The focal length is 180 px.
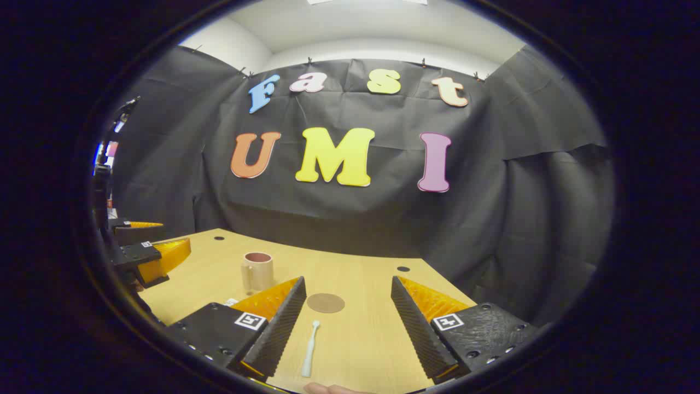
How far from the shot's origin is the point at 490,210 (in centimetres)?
66.6

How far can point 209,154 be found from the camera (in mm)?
843

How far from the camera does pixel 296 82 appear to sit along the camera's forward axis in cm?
84.1

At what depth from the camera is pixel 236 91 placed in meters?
0.862

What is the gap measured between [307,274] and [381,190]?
19.34 inches

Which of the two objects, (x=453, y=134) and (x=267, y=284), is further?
(x=453, y=134)

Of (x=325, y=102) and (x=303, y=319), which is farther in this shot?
(x=325, y=102)

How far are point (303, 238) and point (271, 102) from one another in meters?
0.953

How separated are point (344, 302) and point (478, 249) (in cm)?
71.9

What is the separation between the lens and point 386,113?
0.784 m

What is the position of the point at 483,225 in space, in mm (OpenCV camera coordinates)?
(639, 130, 678)

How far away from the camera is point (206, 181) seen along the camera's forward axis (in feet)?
2.792

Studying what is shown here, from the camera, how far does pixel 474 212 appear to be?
2.270ft

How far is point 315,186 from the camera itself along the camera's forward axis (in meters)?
0.806

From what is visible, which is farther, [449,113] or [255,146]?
[255,146]

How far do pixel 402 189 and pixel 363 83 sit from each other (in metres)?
0.744

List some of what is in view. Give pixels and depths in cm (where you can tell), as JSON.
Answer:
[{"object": "cup", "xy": [257, 271], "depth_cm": 35.4}, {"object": "coaster", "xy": [325, 302], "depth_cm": 37.5}, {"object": "white toothbrush", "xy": [309, 348]}]

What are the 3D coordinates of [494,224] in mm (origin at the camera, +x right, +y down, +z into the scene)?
(712, 130, 658)
